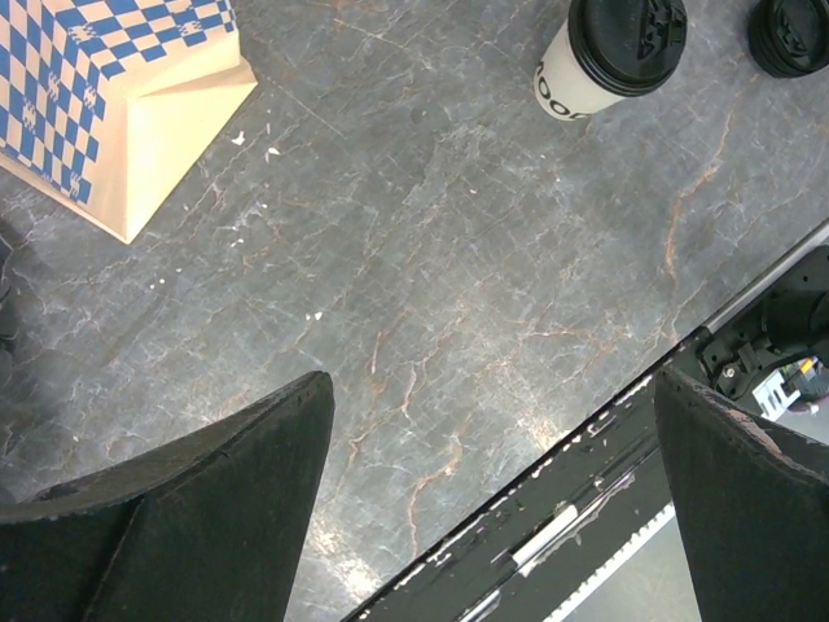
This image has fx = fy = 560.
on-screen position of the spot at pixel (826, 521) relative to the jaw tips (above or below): Below.
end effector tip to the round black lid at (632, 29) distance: 13.1 in.
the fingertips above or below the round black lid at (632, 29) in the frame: Below.
